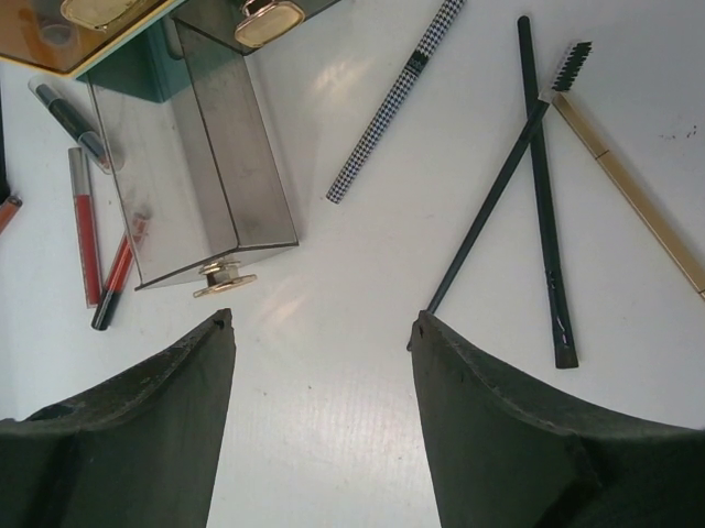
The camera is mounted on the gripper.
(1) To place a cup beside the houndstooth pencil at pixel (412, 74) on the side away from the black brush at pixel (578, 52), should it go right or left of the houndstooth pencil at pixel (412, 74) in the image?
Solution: Left.
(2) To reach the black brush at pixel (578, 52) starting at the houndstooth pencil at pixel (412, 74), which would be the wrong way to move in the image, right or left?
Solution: Left.
